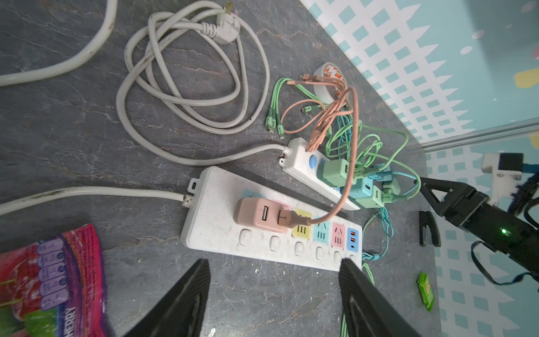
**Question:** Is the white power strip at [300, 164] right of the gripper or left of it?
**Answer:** right

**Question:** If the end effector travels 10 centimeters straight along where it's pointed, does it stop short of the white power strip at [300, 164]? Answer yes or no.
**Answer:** yes

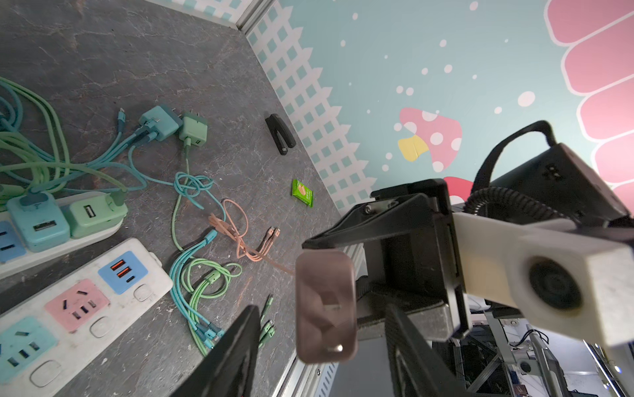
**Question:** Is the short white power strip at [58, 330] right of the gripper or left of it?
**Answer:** left

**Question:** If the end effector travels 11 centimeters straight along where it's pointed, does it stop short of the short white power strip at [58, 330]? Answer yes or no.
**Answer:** no

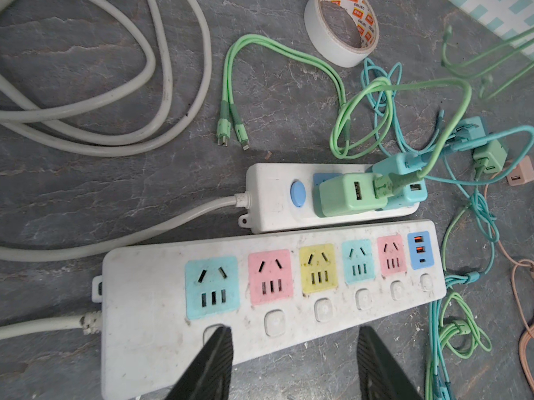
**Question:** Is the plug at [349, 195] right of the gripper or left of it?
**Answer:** right

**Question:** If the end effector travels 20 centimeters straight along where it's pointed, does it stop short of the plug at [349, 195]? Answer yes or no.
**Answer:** no

